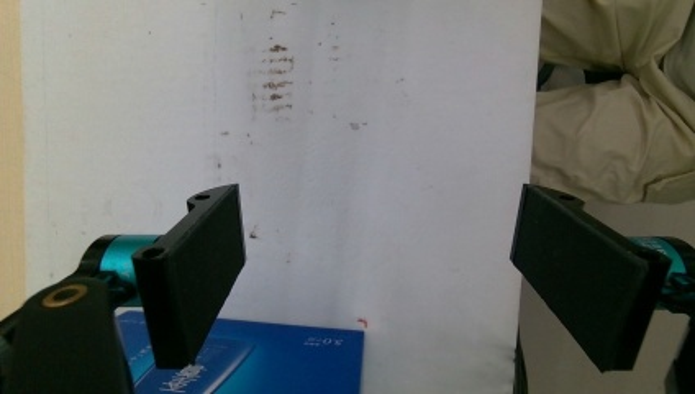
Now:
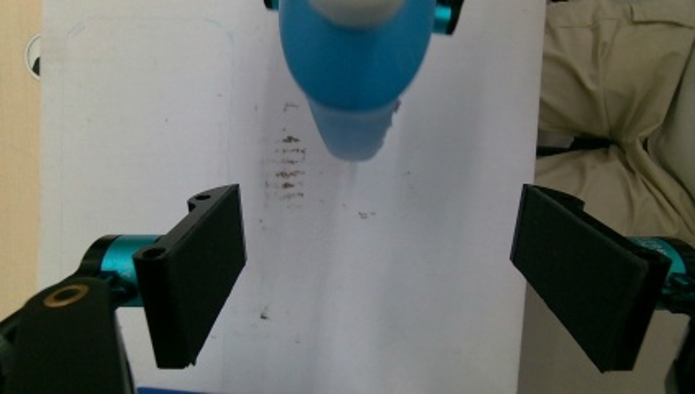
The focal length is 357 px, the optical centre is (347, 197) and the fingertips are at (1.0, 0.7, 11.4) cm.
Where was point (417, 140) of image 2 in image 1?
[411, 45]
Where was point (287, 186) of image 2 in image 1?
[275, 97]
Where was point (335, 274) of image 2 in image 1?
[326, 190]
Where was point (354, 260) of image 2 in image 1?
[346, 174]
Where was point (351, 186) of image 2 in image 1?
[342, 95]
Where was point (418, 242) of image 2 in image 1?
[414, 153]
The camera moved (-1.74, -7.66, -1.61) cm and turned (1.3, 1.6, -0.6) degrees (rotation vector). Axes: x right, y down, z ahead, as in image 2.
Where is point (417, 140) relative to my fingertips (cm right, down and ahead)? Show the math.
Match in image 1: (411, 45)
Lens distortion: small
Without the rotation = (411, 45) rotated by (-1.3, -1.6, 0.6) degrees = (402, 56)
Disparity in y = 56 − 140 = -84 px
Pixels from centre = 56 − 197 = -141 px
Depth = (focal length × move down − pixels from centre × move ahead) / disparity = (357 × (-7.66) − (-141) × (-1.61)) / (-84) = (-2734.62 − 227.01) / (-84) = -2961.63 / (-84) = 35.3 cm
Right of the camera = (x − centre x) × depth / focal length = (417 − 347) × 35.3 / 357 = 6.9 cm
Down from the camera = (y − centre y) × depth / focal length = (140 − 197) × 35.3 / 357 = -5.6 cm
From the fingertips = (right, down, depth) − fingertips = (6.9, -5.6, 35.3) − (1.0, 0.7, 11.4) = (5.9, -6.3, 23.9) cm
Between the fingers? no
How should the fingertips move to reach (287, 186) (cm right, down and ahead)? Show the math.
Match in image 1: (275, 97)
Lens distortion: small
Without the rotation = (275, 97) rotated by (-1.3, -1.6, 0.6) degrees = (266, 104)
Disparity in y = 104 − 186 = -82 px
Pixels from centre = 104 − 197 = -93 px
Depth = (focal length × move down − pixels from centre × move ahead) / disparity = (357 × (-7.66) − (-93) × (-1.61)) / (-82) = (-2734.62 − 149.73) / (-82) = -2884.35 / (-82) = 35.2 cm
Right of the camera = (x − centre x) × depth / focal length = (287 − 347) × 35.2 / 357 = -5.9 cm
Down from the camera = (y − centre y) × depth / focal length = (186 − 197) × 35.2 / 357 = -1.1 cm
From the fingertips = (right, down, depth) − fingertips = (-5.9, -1.1, 35.2) − (1.0, 0.7, 11.4) = (-6.9, -1.8, 23.8) cm
Between the fingers? no
